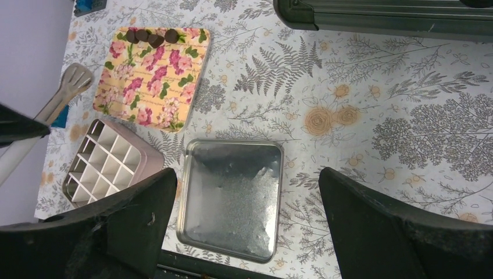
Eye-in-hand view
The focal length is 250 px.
Is the pink gridded box at pixel <117, 160> to the right or left of the gripper in the image?
Answer: Left
Quick one: is the silver metal tin at pixel <233, 168> right or left of the gripper in the frame?
Answer: Left
Does pushing the gripper 40 cm ahead make its fingertips overshoot the pink gridded box at pixel <117, 160>?
Answer: Yes
Moving 9.3 cm along the pointing direction, do the gripper's fingertips undershoot the silver metal tin at pixel <233, 168>?
Answer: Yes
